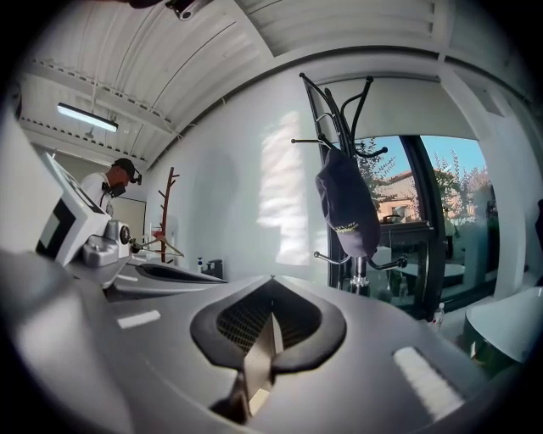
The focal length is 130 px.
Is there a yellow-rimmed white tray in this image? No
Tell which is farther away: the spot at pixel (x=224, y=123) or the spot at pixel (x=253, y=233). The spot at pixel (x=224, y=123)
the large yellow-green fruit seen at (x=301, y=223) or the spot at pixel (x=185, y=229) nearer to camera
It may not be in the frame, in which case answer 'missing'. missing
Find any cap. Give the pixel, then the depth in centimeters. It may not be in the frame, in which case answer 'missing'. (x=347, y=207), 24.9 cm
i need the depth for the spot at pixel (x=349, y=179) 25.2 cm
